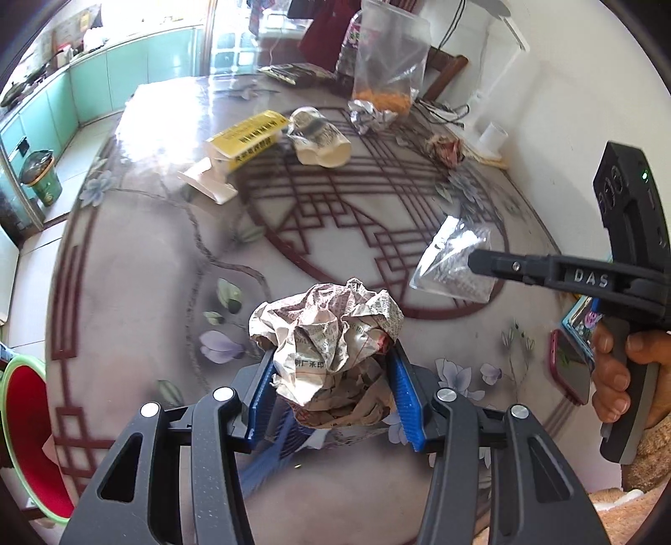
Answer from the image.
[request] Tell me the distance from the viewpoint to the spot at pixel x=474, y=445. Give it in cm.
[reply] 5.2 centimetres
[request] Any idea how far the spot at pixel x=328, y=496 is from the spot at pixel x=474, y=445? Give it in cm.
[reply] 15.7 centimetres
[request] Depth to the spot at pixel x=456, y=379, please. Give it in cm.
[reply] 22.1 centimetres
[request] Which sits further from the lens, the spot at pixel x=328, y=496 or the spot at pixel x=326, y=273?
[reply] the spot at pixel x=326, y=273
[request] hey which is further back, the spot at pixel x=204, y=321 or the spot at pixel x=550, y=209
[reply] the spot at pixel x=550, y=209
[request] distance from camera to the spot at pixel x=453, y=330? Give it in cm.
[reply] 24.6 centimetres
